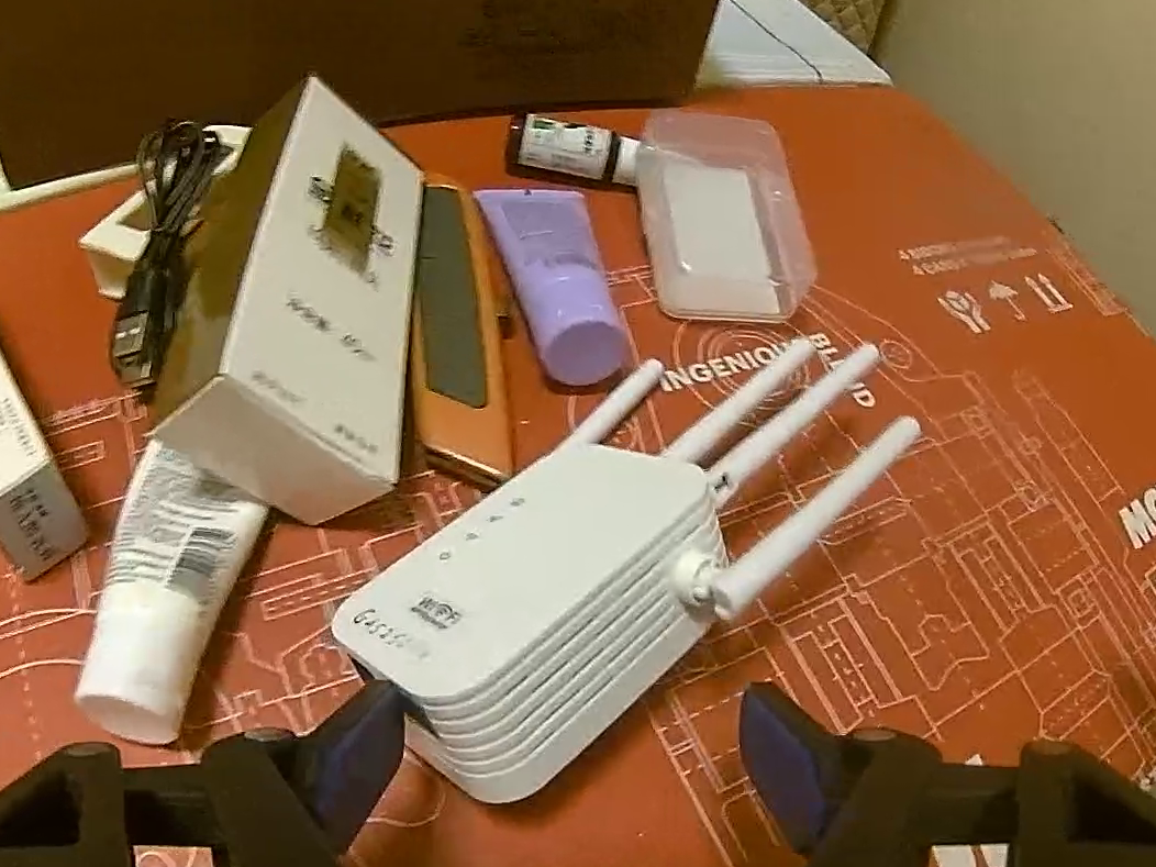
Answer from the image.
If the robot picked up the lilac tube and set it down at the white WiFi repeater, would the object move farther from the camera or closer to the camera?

Closer.

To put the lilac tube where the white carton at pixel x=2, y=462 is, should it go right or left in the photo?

Left.

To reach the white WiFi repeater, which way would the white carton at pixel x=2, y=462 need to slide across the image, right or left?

Right.

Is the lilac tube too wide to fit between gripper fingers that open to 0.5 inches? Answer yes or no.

Yes.

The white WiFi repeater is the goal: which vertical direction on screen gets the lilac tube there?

Down.

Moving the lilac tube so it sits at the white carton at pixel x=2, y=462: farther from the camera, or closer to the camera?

Closer.

